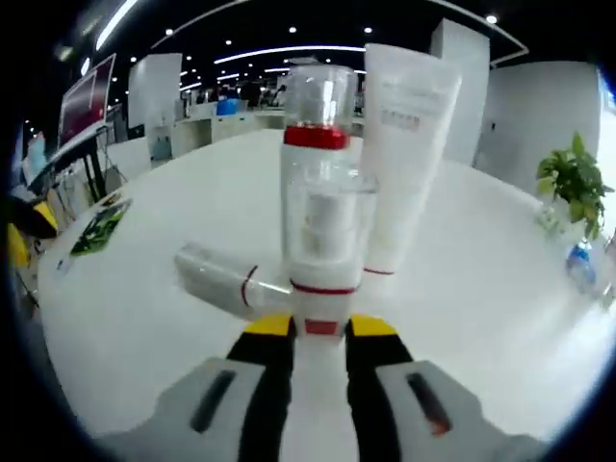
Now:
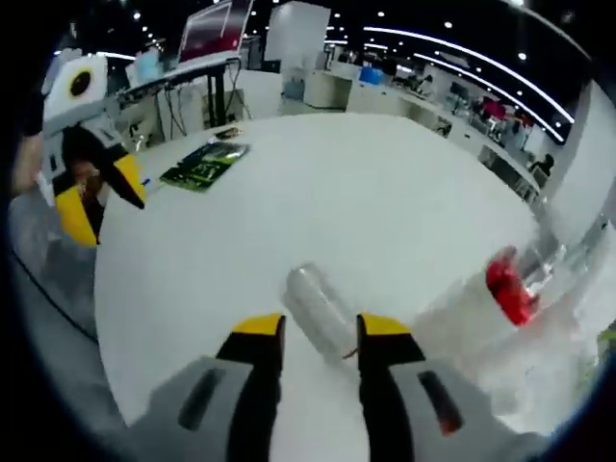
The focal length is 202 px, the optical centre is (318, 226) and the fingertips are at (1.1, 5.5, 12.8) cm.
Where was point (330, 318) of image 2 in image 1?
[213, 273]
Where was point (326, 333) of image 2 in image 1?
[216, 287]
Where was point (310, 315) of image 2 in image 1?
[198, 279]
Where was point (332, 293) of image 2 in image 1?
[209, 253]
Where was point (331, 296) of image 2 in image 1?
[209, 256]
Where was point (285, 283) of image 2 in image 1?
[175, 266]
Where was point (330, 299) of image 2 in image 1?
[208, 259]
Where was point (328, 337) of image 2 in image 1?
[220, 290]
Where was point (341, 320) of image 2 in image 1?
[219, 269]
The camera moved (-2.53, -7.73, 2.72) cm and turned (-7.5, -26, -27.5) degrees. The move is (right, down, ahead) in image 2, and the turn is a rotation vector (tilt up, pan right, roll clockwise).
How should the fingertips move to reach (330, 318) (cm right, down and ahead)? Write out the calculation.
In image 1: (213, 273)
Lens distortion: too large to triangulate
Depth by eye ≈ 14.0 cm
Right of the camera ≈ 0.9 cm
Down from the camera ≈ 6.9 cm
Offset = (right, down, depth) - fingertips = (0.9, 6.9, 14.0) - (1.1, 5.5, 12.8) = (-0.2, 1.4, 1.2) cm
Would the fingertips close on that exact spot? maybe
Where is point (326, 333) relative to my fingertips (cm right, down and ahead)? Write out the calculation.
In image 1: (216, 287)
Lens distortion: too large to triangulate
Depth by eye ≈ 13.8 cm
Right of the camera ≈ 0.6 cm
Down from the camera ≈ 8.2 cm
Offset = (right, down, depth) - fingertips = (0.6, 8.2, 13.8) - (1.1, 5.5, 12.8) = (-0.5, 2.7, 1.0) cm
Would the fingertips close on that exact spot? no
